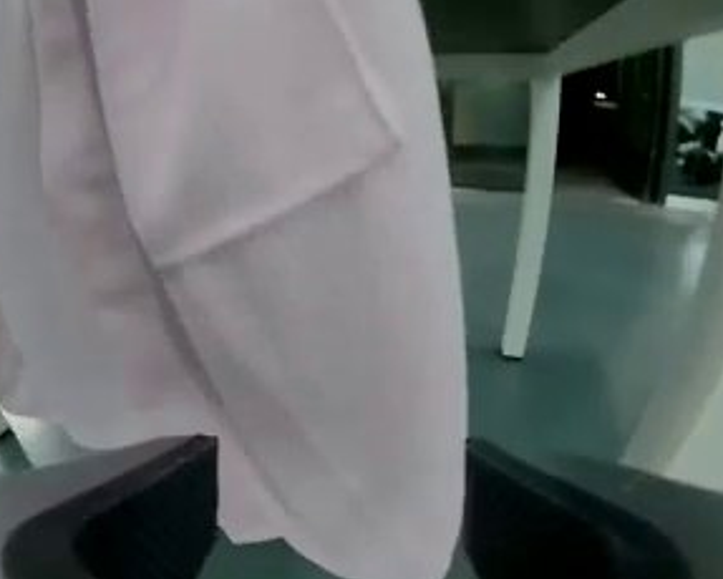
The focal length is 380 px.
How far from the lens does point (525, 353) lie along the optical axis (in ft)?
2.895

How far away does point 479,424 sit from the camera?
699 millimetres

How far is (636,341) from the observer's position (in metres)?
0.923

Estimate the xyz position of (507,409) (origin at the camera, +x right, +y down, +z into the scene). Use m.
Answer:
(0.292, 0.240, 0.729)

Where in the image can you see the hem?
(248, 185)

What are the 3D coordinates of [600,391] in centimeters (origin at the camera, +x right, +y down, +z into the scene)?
(51.9, 22.6, 75.5)

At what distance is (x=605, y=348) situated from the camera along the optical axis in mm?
890

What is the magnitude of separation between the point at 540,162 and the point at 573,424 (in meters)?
0.532

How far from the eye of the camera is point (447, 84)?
2441mm

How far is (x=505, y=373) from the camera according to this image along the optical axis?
2.698ft

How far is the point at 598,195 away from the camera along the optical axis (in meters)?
2.439

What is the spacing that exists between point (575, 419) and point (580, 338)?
0.307m

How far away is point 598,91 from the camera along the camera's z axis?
100.30 inches
